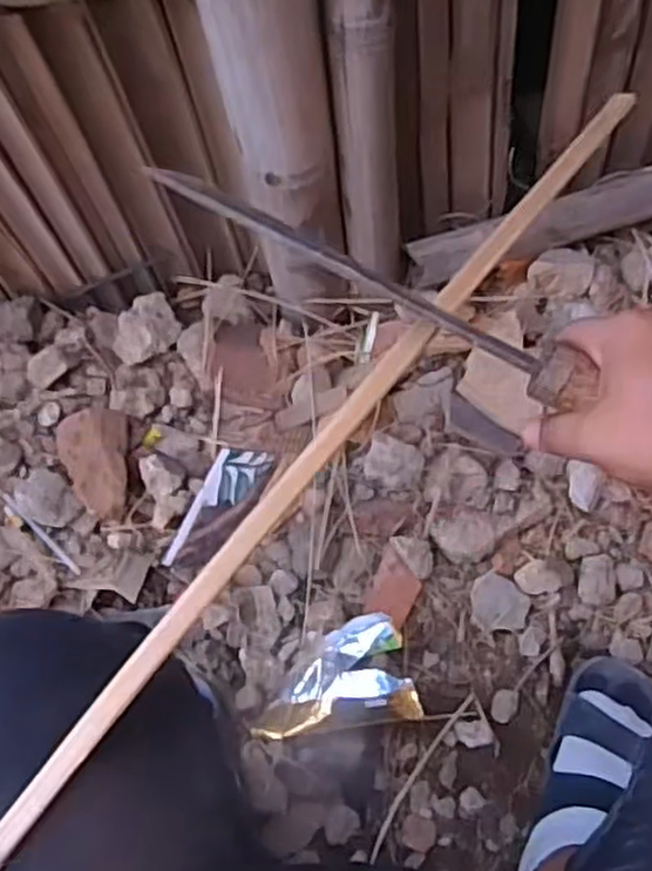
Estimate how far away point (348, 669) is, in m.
0.717
